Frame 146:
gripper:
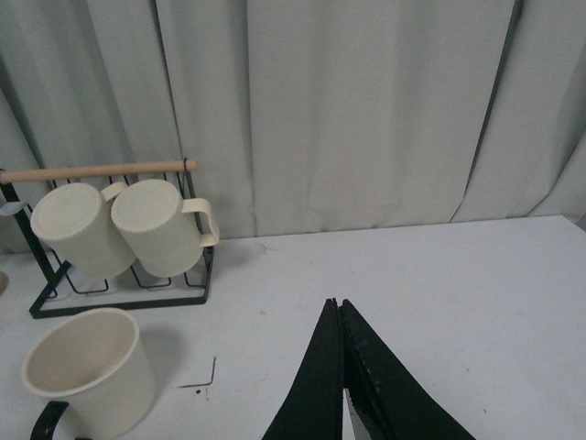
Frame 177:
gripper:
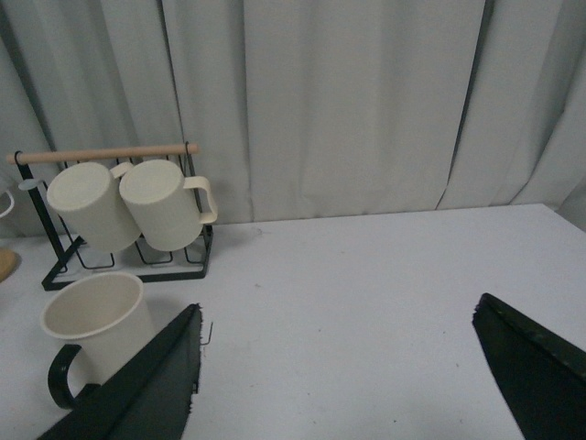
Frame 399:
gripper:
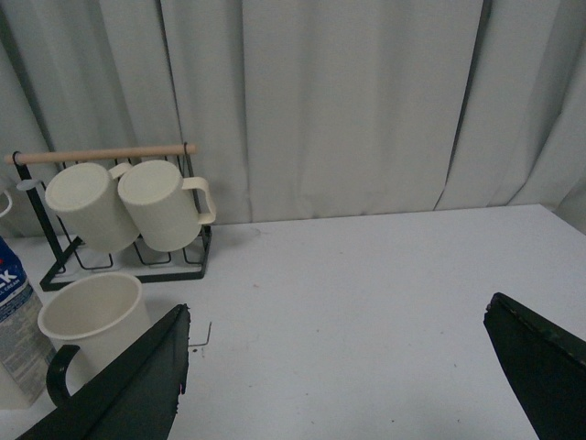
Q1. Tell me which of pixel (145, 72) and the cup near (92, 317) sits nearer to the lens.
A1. It looks like the cup near (92, 317) is nearer.

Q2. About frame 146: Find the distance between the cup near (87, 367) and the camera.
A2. I'd say 37.2 centimeters.

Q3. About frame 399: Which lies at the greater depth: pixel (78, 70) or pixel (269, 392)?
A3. That's pixel (78, 70).

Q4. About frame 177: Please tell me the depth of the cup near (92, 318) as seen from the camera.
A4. 39.9 centimeters or so.

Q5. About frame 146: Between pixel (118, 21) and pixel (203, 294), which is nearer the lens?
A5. Pixel (118, 21), I think.

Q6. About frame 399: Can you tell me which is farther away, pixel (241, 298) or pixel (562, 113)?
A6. My answer is pixel (562, 113).

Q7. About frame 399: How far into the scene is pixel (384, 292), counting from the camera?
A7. About 49.1 centimeters from the camera.

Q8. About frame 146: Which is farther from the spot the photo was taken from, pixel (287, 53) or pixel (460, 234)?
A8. It's pixel (460, 234).

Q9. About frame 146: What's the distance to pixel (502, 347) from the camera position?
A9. 41.4 centimeters, roughly.

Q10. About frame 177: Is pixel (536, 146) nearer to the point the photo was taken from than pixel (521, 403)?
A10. No

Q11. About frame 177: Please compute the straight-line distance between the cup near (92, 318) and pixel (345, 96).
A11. They're about 42.9 centimeters apart.

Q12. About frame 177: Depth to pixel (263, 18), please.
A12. The camera is 45.0 centimeters from pixel (263, 18).

